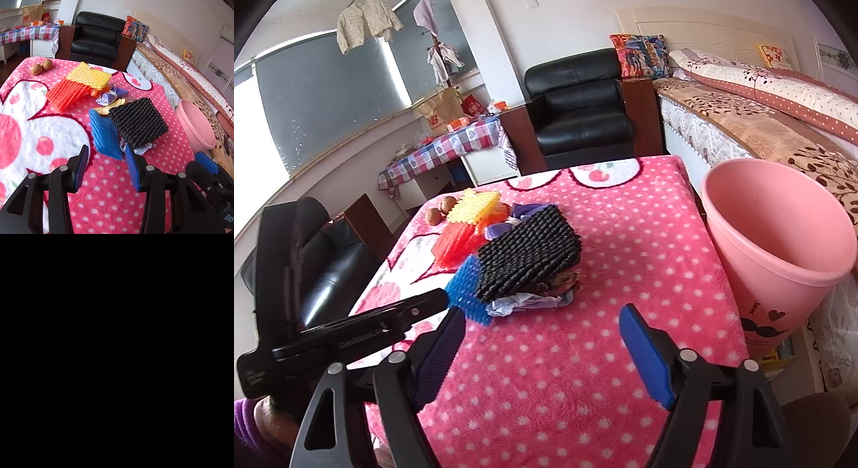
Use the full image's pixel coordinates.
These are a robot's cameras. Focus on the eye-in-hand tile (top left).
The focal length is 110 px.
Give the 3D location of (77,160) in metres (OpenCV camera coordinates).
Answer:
(-0.034, 0.037, 0.085)

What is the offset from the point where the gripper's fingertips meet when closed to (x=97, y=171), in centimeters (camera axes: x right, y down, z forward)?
(-1.5, 4.1, 1.5)

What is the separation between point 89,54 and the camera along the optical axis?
3.653 feet

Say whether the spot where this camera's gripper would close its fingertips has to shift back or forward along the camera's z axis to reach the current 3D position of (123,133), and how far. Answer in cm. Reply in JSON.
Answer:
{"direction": "forward", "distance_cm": 3.2}

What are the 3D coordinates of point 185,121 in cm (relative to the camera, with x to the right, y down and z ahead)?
(20.4, 1.1, 28.2)

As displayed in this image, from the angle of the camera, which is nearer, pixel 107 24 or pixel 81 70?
pixel 81 70

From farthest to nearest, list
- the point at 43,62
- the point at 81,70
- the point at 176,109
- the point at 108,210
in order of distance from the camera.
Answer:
1. the point at 176,109
2. the point at 43,62
3. the point at 81,70
4. the point at 108,210

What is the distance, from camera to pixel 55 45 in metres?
0.932

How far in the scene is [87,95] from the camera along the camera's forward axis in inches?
9.49

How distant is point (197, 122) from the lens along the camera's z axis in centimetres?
40.5

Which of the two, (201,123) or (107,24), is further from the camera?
(107,24)

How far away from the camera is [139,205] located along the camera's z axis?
12.5 cm

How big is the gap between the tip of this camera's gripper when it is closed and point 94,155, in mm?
42

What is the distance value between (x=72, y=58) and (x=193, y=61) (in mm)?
2350

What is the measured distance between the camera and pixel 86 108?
0.706 feet

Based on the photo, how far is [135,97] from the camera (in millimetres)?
308

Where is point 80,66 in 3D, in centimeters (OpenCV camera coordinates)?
(-7.6, -10.8, 20.8)

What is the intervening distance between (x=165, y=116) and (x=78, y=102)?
0.780ft

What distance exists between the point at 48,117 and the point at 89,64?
228mm

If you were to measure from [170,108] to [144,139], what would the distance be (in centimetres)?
22.8

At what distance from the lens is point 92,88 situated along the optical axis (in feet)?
0.678

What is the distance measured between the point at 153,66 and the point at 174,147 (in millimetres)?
826

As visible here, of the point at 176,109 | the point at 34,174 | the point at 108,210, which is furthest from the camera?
the point at 176,109

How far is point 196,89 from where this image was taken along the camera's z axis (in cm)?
69.3

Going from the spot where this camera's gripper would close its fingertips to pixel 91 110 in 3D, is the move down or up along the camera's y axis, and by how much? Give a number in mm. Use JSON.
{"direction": "up", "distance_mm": 48}

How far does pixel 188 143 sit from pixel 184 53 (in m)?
2.309

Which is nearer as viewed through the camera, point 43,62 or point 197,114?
point 43,62
